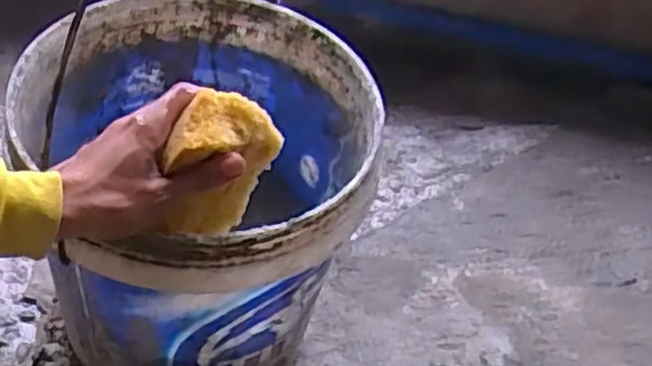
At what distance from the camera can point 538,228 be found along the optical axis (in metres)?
1.049

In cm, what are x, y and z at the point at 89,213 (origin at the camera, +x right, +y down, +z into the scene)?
(-14.3, 1.9, 44.4)

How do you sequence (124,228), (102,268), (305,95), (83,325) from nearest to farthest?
(124,228), (102,268), (83,325), (305,95)

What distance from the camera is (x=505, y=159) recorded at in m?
1.127

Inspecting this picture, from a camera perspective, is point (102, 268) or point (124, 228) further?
point (102, 268)

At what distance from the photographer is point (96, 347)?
2.166ft

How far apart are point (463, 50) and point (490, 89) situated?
0.080 metres

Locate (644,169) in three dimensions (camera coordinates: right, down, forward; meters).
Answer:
(0.451, -0.019, 1.200)

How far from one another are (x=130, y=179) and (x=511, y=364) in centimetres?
55.2

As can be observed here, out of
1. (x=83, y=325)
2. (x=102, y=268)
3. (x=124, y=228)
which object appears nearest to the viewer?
(x=124, y=228)

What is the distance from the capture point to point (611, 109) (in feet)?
4.173

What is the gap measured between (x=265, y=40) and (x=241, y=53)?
3.1 centimetres

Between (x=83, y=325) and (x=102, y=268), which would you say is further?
(x=83, y=325)

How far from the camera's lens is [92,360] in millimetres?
680

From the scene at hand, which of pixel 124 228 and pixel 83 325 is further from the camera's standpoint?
pixel 83 325

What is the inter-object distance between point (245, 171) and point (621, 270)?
67.9 centimetres

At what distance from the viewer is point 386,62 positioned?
49.86 inches

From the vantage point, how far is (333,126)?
0.717m

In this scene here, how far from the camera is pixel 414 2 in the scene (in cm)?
121.6

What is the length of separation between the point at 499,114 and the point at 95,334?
0.853 m

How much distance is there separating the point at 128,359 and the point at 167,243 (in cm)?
20.2

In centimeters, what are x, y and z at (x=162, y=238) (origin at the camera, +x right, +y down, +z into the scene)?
(-10.8, 3.7, 49.2)

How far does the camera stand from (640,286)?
1015mm
